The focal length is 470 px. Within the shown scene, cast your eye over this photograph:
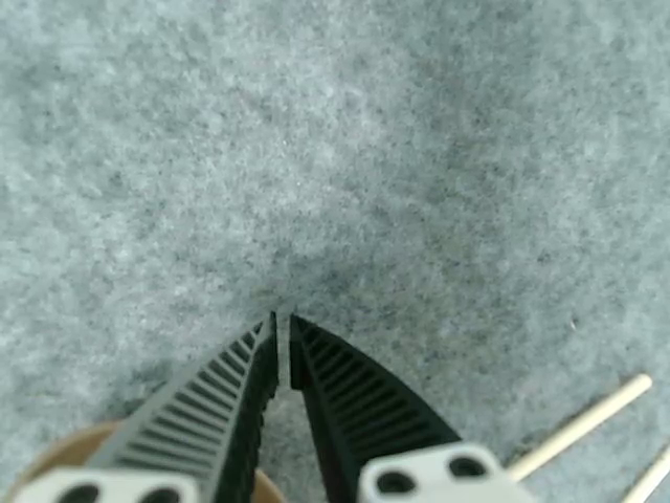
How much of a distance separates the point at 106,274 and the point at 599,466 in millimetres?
185

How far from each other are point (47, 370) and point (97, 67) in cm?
8.5

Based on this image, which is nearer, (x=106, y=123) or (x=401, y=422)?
(x=401, y=422)

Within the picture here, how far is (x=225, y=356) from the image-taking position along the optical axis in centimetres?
10.5

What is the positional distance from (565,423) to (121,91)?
6.99 inches

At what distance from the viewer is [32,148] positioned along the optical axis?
0.394 feet

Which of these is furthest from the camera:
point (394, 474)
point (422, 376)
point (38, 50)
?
point (422, 376)

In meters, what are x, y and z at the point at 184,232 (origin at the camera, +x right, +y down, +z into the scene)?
(-0.038, -0.004, 0.131)

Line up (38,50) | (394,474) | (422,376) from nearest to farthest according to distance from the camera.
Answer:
(394,474) → (38,50) → (422,376)

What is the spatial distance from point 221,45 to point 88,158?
0.044 m

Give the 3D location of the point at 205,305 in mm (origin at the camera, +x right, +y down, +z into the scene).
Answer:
(-34, 17, 137)

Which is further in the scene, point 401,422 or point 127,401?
point 127,401

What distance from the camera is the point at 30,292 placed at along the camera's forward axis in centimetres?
12.9

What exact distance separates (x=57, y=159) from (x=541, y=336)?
155 millimetres

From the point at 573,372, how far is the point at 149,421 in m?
0.143

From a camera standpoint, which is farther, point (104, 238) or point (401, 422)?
point (104, 238)

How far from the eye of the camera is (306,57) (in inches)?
4.86

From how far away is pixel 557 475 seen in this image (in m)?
0.175

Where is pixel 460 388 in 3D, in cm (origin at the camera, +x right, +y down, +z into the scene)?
(4.6, 4.8, 16.0)

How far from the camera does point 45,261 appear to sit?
128 mm

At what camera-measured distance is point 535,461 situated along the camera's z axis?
6.70 inches

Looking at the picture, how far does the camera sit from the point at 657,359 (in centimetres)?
17.0

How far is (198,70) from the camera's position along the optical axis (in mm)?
120
